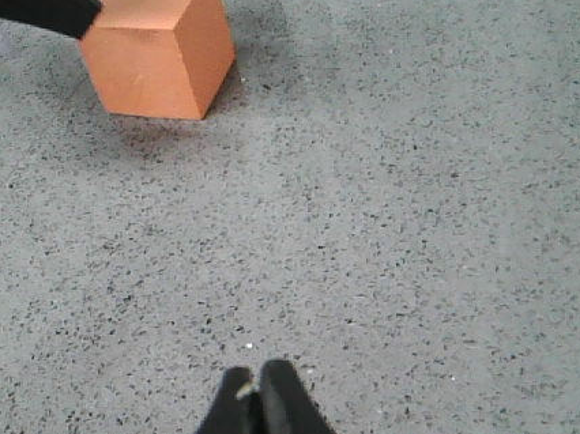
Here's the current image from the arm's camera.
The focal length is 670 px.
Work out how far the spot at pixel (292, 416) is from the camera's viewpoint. about 3.6 in
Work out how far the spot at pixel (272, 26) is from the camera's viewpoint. about 17.0 in
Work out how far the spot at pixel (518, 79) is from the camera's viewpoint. about 14.2 in
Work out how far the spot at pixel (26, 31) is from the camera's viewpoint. about 18.7 in
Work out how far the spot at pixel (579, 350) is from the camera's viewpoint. about 10.0 in
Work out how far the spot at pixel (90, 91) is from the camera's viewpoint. about 16.3 in
